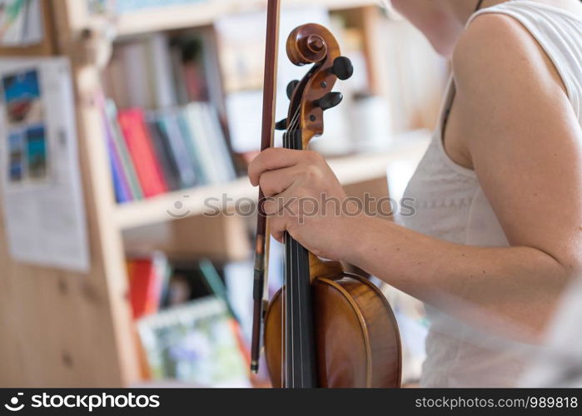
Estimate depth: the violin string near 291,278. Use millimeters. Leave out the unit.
1054
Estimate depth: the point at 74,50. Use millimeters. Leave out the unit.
1508
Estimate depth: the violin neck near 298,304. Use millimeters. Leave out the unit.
1050
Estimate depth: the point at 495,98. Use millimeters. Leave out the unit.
963
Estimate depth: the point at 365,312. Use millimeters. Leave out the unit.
1005
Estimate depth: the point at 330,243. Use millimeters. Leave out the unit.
1001
